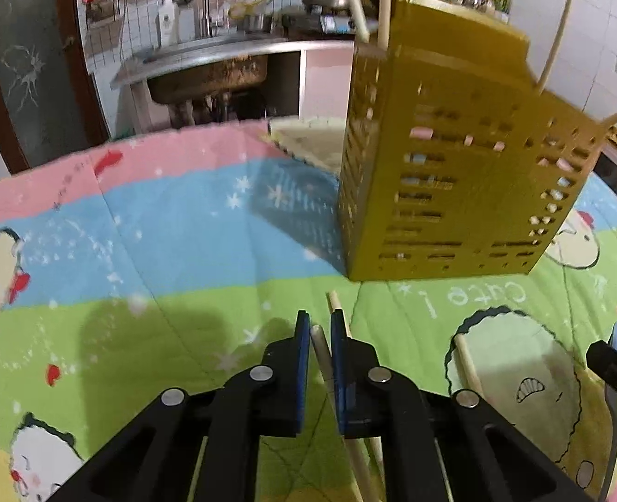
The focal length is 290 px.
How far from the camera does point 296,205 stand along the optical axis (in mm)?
204

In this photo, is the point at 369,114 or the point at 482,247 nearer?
the point at 369,114

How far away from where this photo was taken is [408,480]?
0.038 meters

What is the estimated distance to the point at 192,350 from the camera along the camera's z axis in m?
0.134

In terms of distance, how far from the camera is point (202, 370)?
129 millimetres

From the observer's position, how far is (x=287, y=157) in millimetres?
236

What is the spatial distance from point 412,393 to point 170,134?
1.037ft

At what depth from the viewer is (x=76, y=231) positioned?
181mm

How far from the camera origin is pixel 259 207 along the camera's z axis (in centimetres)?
20.0

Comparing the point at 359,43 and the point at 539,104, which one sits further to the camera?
the point at 359,43

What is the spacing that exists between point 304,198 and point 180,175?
0.111 meters

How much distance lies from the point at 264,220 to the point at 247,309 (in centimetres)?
6.7

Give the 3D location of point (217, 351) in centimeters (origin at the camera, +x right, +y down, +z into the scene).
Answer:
(-4.7, 5.2, 13.5)

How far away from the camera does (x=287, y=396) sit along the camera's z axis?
0.069 metres

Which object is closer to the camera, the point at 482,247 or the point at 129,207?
the point at 482,247

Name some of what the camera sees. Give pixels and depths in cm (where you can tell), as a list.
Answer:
- thin metal handle [322,357]
- yellow utensil holder [449,177]: 11.5 cm

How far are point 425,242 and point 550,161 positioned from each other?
0.086 m

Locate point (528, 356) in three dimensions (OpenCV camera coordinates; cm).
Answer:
(13.6, 6.6, 12.9)
